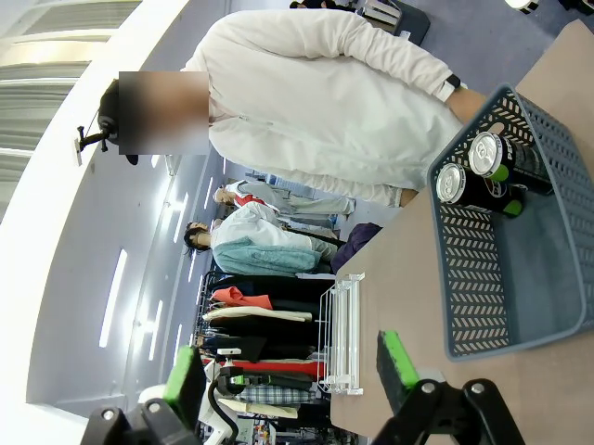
pixel (x=440, y=187) or pixel (x=424, y=323) in front	pixel (x=440, y=187)
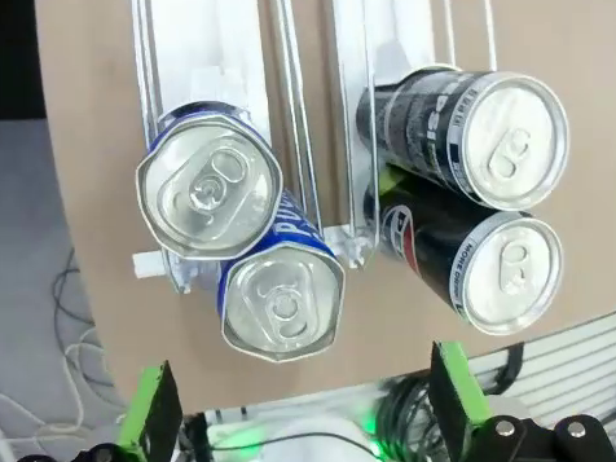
pixel (x=192, y=44) or the cans near (x=207, y=183) in front	the cans near (x=207, y=183)
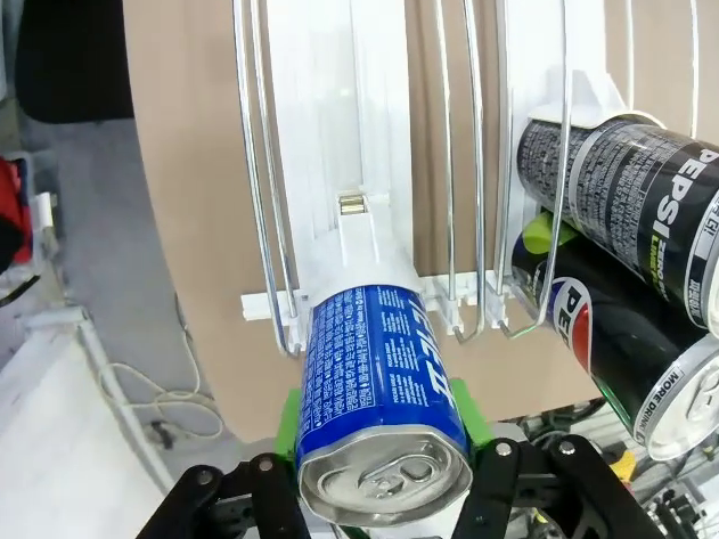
pixel (x=274, y=359) or the dispenser near (x=338, y=166) in front	the dispenser near (x=338, y=166)
